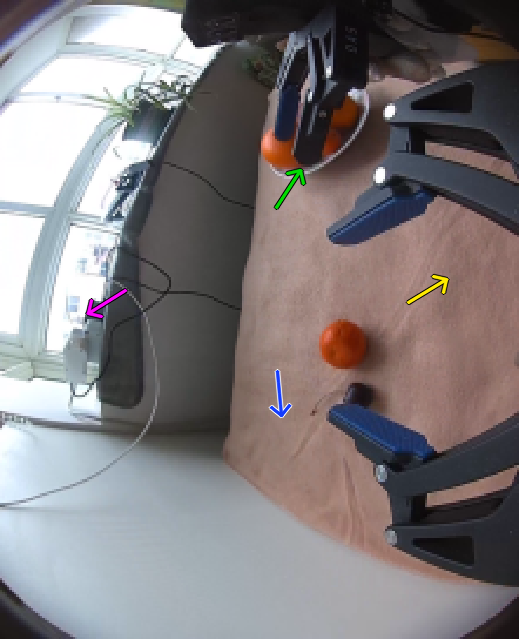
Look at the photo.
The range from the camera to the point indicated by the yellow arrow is 14.4 cm.
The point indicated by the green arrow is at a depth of 25.6 cm.
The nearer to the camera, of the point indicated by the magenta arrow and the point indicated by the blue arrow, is the point indicated by the blue arrow.
